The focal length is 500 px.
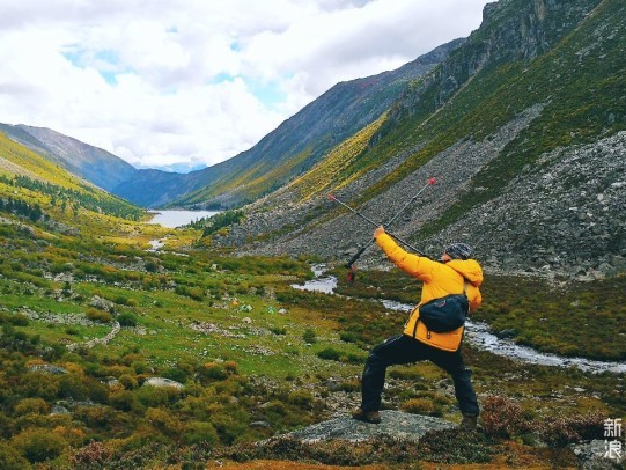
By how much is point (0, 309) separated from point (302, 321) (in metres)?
23.6

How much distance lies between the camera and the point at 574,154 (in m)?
69.8

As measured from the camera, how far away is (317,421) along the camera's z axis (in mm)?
19764

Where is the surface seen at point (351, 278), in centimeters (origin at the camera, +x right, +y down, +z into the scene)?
(112, 129, 1499)

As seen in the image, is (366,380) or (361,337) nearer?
(366,380)

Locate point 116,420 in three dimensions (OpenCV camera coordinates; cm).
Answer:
(-691, 652, 1731)

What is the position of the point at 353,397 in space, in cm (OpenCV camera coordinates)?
(187, 758, 2351)

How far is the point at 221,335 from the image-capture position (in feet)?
110

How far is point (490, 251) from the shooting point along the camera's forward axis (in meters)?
62.0

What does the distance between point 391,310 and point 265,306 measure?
41.7 feet

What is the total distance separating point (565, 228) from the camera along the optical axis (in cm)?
5604

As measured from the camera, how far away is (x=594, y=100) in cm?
8218

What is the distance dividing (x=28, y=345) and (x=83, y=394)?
6.76m

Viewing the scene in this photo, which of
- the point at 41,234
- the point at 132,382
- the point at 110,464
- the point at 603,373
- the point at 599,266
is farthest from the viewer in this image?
the point at 41,234

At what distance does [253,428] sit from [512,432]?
933 cm

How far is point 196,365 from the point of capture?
25.1 metres

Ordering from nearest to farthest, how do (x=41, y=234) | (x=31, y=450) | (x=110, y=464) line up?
(x=110, y=464), (x=31, y=450), (x=41, y=234)

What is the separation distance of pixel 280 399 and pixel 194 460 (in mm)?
10771

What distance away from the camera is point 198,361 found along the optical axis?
25.9m

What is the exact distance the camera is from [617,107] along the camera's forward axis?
74.6 meters

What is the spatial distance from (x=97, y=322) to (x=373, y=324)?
2263 centimetres

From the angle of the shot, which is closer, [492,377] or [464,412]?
[464,412]

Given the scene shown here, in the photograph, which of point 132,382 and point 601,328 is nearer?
point 132,382
